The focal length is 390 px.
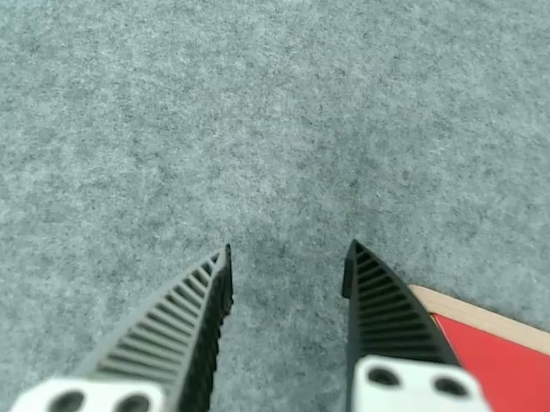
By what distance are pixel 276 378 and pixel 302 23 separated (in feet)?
0.547

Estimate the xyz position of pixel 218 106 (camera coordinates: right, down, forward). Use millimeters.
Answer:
(-22, -44, 179)

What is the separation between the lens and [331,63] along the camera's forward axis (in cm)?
19.4

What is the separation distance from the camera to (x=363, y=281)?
0.111 metres

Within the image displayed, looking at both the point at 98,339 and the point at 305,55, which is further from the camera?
the point at 305,55

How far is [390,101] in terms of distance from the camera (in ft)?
0.631

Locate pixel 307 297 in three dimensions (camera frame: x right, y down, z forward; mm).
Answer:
(17, 39, 163)

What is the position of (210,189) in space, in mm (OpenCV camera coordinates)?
(-24, -6, 168)

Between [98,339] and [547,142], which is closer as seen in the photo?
[98,339]

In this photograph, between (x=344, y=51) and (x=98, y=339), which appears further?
(x=344, y=51)

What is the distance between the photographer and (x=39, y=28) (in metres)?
0.176

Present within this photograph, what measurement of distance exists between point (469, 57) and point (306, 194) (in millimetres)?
118

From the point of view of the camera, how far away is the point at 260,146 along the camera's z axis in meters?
0.177

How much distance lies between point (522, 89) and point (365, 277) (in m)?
0.159

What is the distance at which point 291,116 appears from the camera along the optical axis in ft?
0.602

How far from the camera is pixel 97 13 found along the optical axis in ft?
0.595

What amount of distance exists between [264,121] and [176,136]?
0.040m

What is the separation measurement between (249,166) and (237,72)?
47mm

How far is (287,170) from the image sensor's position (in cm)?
17.6

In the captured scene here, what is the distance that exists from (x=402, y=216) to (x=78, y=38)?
0.167 meters

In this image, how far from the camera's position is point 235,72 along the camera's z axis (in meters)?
0.185
